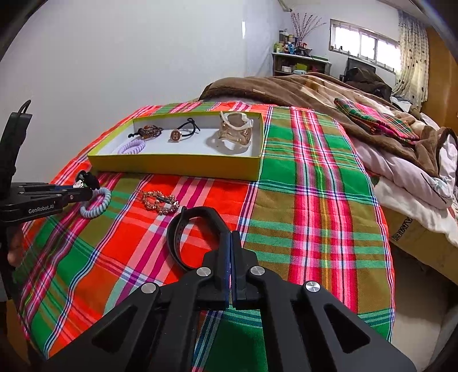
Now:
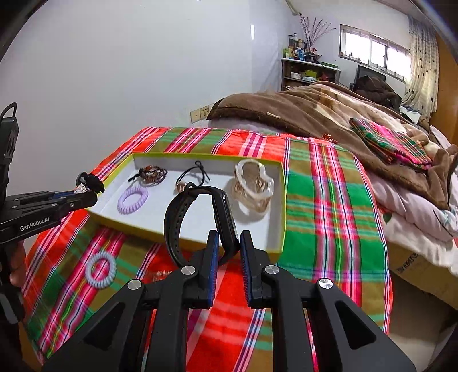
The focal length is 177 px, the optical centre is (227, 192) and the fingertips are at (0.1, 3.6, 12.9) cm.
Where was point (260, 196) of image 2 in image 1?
[241, 127]
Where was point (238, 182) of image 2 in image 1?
[223, 123]
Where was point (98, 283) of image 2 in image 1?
[91, 212]
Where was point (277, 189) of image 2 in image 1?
[258, 135]
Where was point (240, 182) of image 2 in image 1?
[225, 122]
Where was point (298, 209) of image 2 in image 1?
[278, 146]
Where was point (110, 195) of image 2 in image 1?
[110, 149]
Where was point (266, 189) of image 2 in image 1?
[247, 123]
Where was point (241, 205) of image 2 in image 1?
[226, 141]
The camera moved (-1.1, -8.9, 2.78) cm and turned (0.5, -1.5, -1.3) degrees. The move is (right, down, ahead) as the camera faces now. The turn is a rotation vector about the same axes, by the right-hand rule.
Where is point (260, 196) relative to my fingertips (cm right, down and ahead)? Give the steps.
Same point in image 1: (241, 127)
Lens distortion: small
With the camera's turn undone = (241, 127) rotated by (-0.5, 1.5, 1.3) degrees = (247, 129)
Shift in y = 129 - 196 = -67 px
Pixels from centre = 129 - 192 = -63 px
Depth = (focal length * move down - pixels from centre * move ahead) / shift = (177 * (-8.9) - (-63) * 2.78) / (-67) = (-1575.3 - (-175.14)) / (-67) = -1400.16 / (-67) = 20.9 cm
Right of the camera = (x - centre x) * depth / focal length = (260 - 227) * 20.9 / 177 = 3.9 cm
Down from the camera = (y - centre y) * depth / focal length = (196 - 192) * 20.9 / 177 = 0.5 cm
Offset = (right, down, depth) - fingertips = (3.9, 0.5, 20.9) - (0.1, 3.6, 12.9) = (3.8, -3.1, 8.0) cm
Would closing now pinch that exact spot? no
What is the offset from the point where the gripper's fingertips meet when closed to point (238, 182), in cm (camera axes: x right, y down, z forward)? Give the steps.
Same point in image 1: (223, 123)
Lens distortion: too large to triangulate
Depth by eye ~ 23.1 cm
Right of the camera = (x - centre x) * depth / focal length = (238 - 227) * 23.1 / 177 = 1.4 cm
Down from the camera = (y - centre y) * depth / focal length = (182 - 192) * 23.1 / 177 = -1.3 cm
Offset = (right, down, depth) - fingertips = (1.4, -1.3, 23.1) - (0.1, 3.6, 12.9) = (1.3, -4.9, 10.2) cm
Would closing now pinch that exact spot? no
